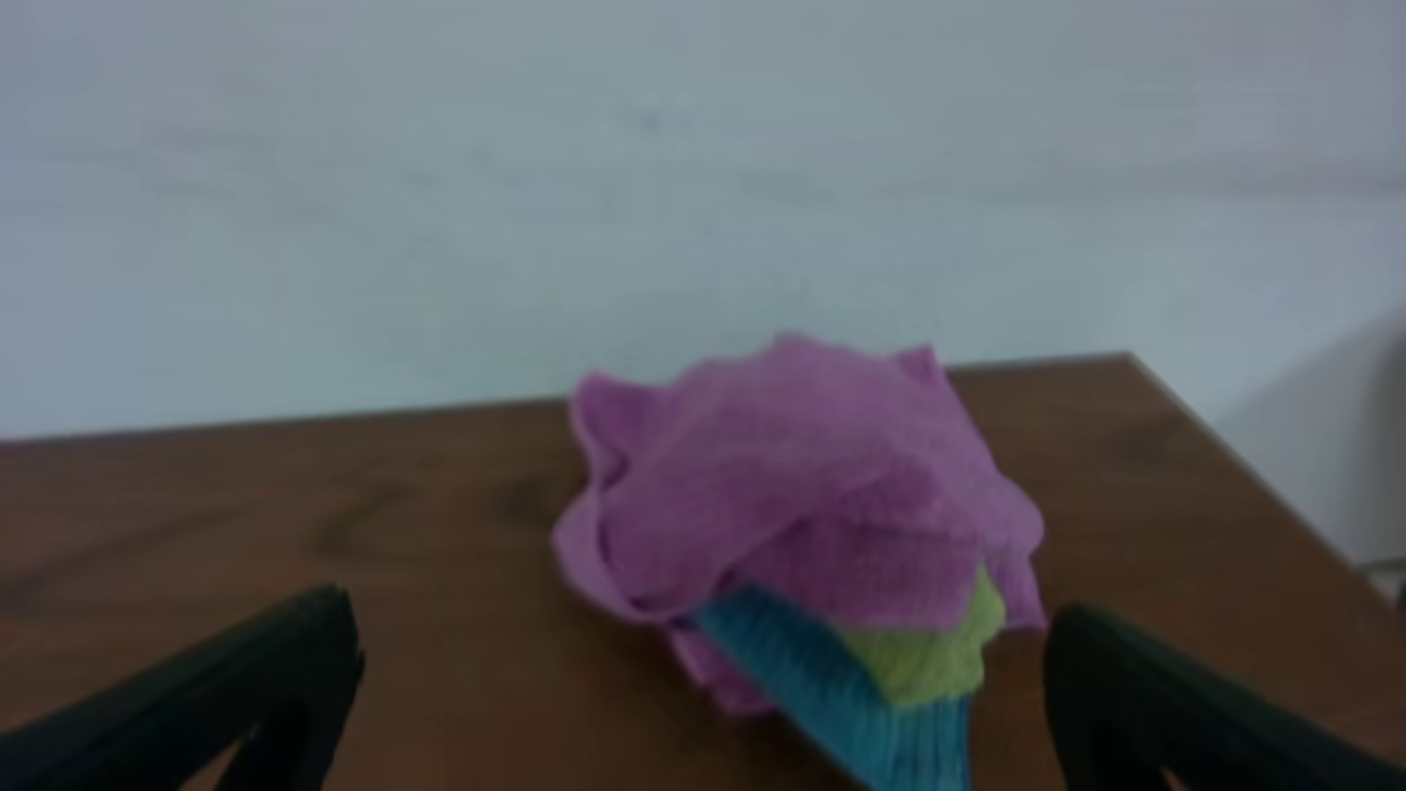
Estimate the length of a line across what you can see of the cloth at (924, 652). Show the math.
Real span: about 5.9 cm
Edges: (872, 676), (1003, 618)
Span in the image = sqrt((1003 - 872)^2 + (676 - 618)^2) = 143 px
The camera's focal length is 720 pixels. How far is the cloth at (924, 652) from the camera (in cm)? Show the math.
Depth = focal length * real span / span in the image = 720 * 5.9 / 143 = 29.7 cm
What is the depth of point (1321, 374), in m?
0.642
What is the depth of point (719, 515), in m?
0.295
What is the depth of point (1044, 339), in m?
0.535
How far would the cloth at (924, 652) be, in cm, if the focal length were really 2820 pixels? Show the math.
Depth = focal length * real span / span in the image = 2820 * 5.9 / 143 = 116.3 cm
